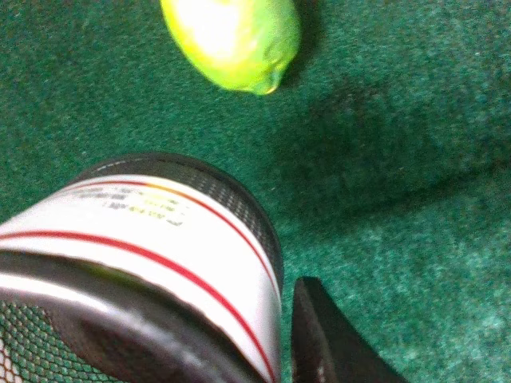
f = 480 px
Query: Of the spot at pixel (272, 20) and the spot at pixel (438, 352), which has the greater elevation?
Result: spot at pixel (272, 20)
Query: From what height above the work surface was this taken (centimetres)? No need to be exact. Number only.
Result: 30
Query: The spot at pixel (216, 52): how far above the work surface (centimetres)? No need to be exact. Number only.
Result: 5
